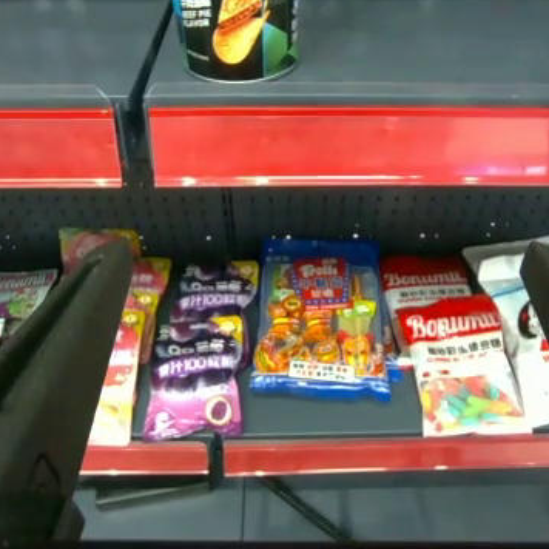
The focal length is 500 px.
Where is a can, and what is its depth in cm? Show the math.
Position in the image: (236, 26)
Edges: (179, 37), (296, 37)
Size in the image = 296 - 179 = 117 px
True size: about 6.1 cm
Distance from the camera = focal length * true size / size in the image = 500 * 6.1 / 117 = 26.1 cm
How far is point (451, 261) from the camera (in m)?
0.706
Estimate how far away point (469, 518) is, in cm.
89.5
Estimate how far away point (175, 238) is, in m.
0.710
